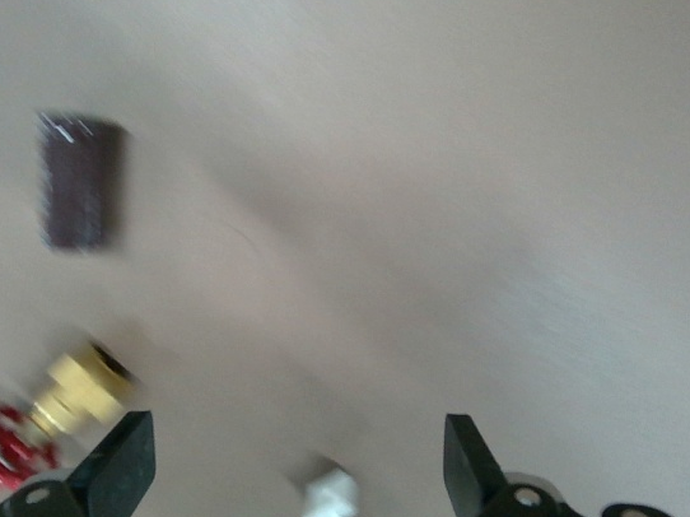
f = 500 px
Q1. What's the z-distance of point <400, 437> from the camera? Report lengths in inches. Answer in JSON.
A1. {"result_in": 11.2}

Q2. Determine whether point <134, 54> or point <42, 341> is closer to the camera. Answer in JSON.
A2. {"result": "point <134, 54>"}

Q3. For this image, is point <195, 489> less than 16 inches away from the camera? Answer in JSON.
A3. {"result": true}

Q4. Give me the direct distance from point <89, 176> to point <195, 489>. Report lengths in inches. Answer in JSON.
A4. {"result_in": 7.5}

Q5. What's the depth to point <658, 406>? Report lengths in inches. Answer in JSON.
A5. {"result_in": 11.1}

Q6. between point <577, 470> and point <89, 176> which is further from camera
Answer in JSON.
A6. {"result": "point <577, 470>"}

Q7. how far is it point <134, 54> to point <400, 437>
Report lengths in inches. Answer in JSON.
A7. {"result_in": 9.6}

